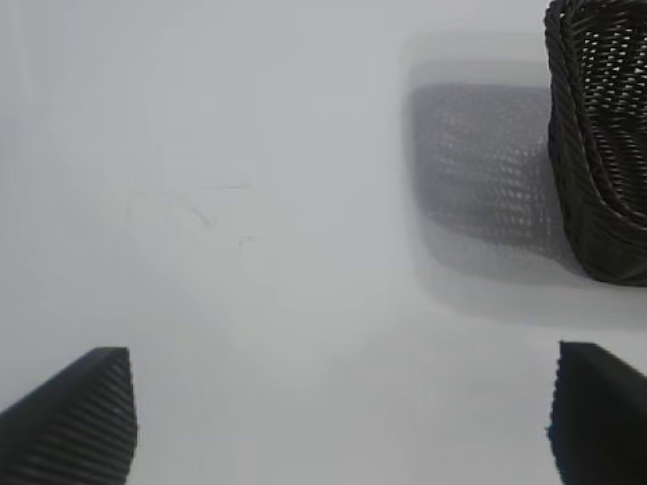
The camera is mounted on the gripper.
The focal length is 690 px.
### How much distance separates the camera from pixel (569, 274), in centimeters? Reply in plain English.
Roughly 42.8 cm from the viewpoint.

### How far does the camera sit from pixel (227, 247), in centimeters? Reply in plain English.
Looks like 43.3 cm.

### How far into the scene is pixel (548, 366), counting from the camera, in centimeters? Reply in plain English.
Pixel (548, 366) sits about 38.9 cm away.

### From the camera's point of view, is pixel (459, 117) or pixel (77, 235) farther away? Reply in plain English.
Pixel (459, 117) lies farther out.

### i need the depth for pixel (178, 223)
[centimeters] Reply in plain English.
That's 44.3 cm.

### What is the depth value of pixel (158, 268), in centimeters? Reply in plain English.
Roughly 42.2 cm.

